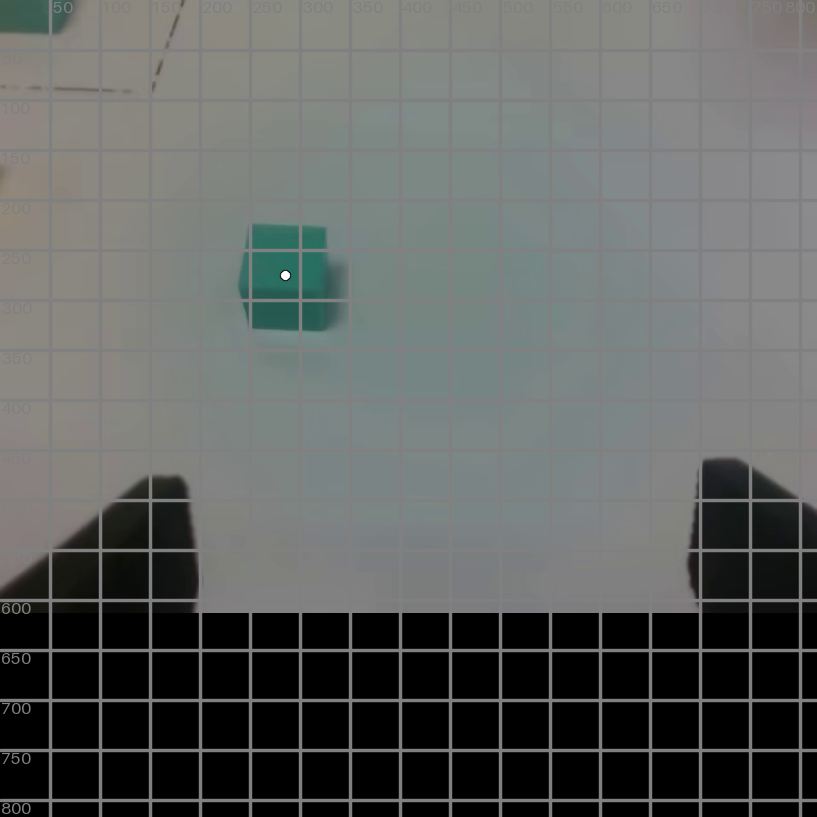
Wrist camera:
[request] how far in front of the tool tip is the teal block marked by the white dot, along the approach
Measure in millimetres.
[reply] 257mm
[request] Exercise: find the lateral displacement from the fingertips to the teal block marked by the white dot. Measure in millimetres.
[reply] left 56mm
